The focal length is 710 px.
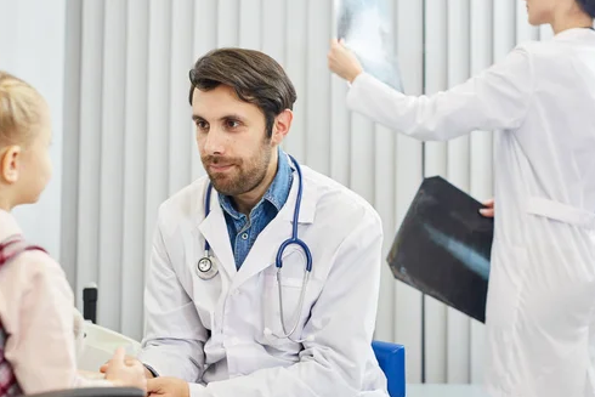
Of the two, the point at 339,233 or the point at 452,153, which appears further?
the point at 452,153

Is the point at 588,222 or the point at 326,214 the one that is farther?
the point at 588,222

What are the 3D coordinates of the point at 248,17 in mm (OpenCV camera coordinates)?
(-174, -640, 2485)

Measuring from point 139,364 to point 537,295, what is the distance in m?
0.93

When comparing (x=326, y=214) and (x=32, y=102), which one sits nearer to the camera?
(x=32, y=102)

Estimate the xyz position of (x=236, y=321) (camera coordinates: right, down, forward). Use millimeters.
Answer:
(-115, 229, 1324)

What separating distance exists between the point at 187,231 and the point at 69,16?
4.72 feet

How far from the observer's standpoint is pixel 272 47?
2.49 metres

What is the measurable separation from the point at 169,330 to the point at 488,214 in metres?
0.90

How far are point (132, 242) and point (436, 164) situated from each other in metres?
1.11

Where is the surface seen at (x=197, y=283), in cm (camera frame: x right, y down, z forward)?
(-19, 16, 136)

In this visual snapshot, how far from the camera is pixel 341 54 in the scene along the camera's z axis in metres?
1.95

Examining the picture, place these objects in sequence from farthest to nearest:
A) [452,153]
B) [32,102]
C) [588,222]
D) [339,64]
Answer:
[452,153] → [339,64] → [588,222] → [32,102]

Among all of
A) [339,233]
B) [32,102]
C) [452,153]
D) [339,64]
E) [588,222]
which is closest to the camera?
[32,102]

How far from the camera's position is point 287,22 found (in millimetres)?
2486

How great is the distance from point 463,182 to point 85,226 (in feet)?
4.41

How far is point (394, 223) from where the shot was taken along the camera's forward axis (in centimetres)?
247

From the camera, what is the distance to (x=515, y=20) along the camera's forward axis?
2.44 metres

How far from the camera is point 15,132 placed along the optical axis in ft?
2.85

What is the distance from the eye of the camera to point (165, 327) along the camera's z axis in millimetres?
1400

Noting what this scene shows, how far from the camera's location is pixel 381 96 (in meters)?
1.85

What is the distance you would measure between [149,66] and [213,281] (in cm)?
135

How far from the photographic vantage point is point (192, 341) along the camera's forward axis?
141 cm
